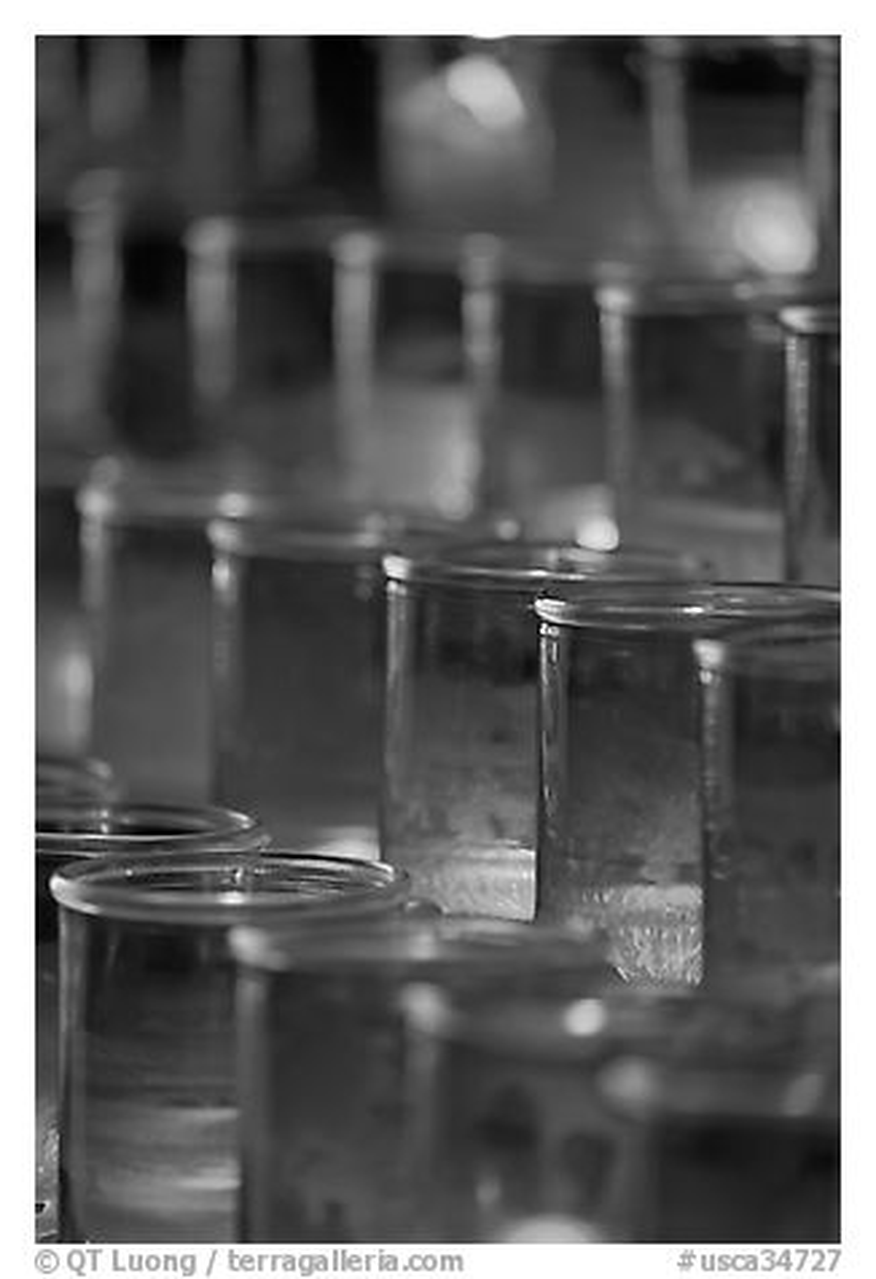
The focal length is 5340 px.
is pixel (x=498, y=1089) more distant from the lens than pixel (x=595, y=611)
Yes or no?
Answer:
No
What is the range offset of pixel (x=329, y=554) behind pixel (x=256, y=947)? Reply in plain English.
Answer:
The depth of pixel (x=329, y=554) exceeds that of pixel (x=256, y=947) by 308 millimeters.
What's the depth to the glass rim located at (x=423, y=947)? Reply in plain English.
Answer:
The distance from the camera to the glass rim located at (x=423, y=947) comes out to 876 millimeters.
